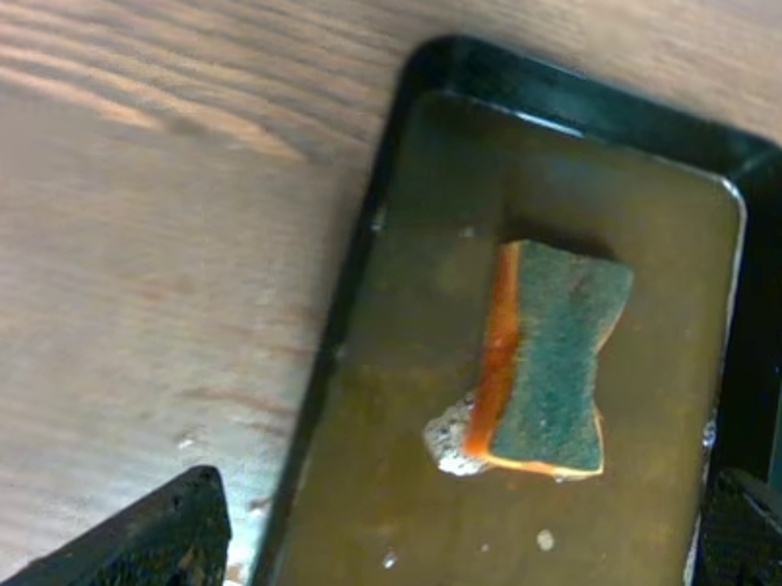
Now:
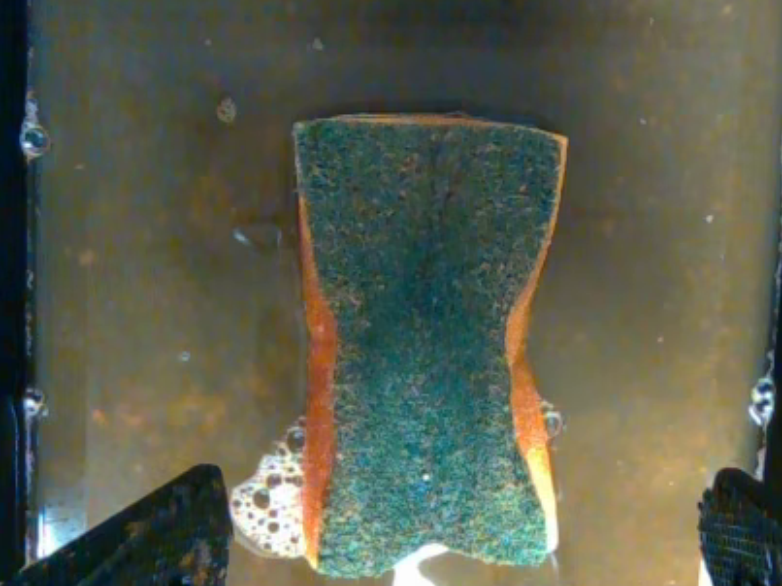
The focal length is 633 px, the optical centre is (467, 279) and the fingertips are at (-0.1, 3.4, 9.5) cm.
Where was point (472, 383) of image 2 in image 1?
[578, 373]
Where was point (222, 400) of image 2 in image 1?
[432, 374]
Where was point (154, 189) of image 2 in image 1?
[421, 261]
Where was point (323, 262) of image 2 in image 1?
[521, 301]
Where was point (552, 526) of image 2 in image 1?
[602, 457]
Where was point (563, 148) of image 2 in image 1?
[631, 277]
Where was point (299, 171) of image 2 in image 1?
[516, 259]
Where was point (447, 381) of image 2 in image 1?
[565, 371]
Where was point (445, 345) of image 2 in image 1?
[568, 352]
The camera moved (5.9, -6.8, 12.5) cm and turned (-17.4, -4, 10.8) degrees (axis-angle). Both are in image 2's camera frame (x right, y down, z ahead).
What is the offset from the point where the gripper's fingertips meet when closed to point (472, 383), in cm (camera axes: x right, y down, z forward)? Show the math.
Match in image 1: (578, 373)
Lens distortion: small
Corrected for the turn = (578, 373) rotated by (17.4, 4, -10.8) degrees = (623, 153)
Disparity in y = 153 - 383 = -230 px
Pixels from centre = 153 - 279 = -126 px
Depth = (focal length * move down - pixels from centre * move ahead) / disparity = (633 * (-6.8) - (-126) * 12.5) / (-230) = (-4304.4 - (-1575)) / (-230) = -2729.4 / (-230) = 11.9 cm
Right of the camera = (x - centre x) * depth / focal length = (472 - 467) * 11.9 / 633 = 0.1 cm
Down from the camera = (y - centre y) * depth / focal length = (383 - 279) * 11.9 / 633 = 2.0 cm
Offset = (right, down, depth) - fingertips = (0.1, 2.0, 11.9) - (-0.1, 3.4, 9.5) = (0.2, -1.4, 2.4) cm
Between the fingers? no
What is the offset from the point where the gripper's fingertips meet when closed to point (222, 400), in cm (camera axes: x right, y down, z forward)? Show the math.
Match in image 1: (432, 374)
Lens distortion: small
Corrected for the turn = (432, 374) rotated by (17.4, 4, -10.8) degrees = (477, 182)
Disparity in x = 477 - 222 = 255 px
Pixels from centre = 477 - 467 = 10 px
Depth = (focal length * move right - pixels from centre * move ahead) / disparity = (633 * 5.9 - 10 * 12.5) / 255 = (3734.7 - 125) / 255 = 3609.7 / 255 = 14.2 cm
Right of the camera = (x - centre x) * depth / focal length = (222 - 467) * 14.2 / 633 = -5.5 cm
Down from the camera = (y - centre y) * depth / focal length = (400 - 279) * 14.2 / 633 = 2.7 cm
Offset = (right, down, depth) - fingertips = (-5.5, 2.7, 14.2) - (-0.1, 3.4, 9.5) = (-5.4, -0.7, 4.7) cm
Between the fingers? no
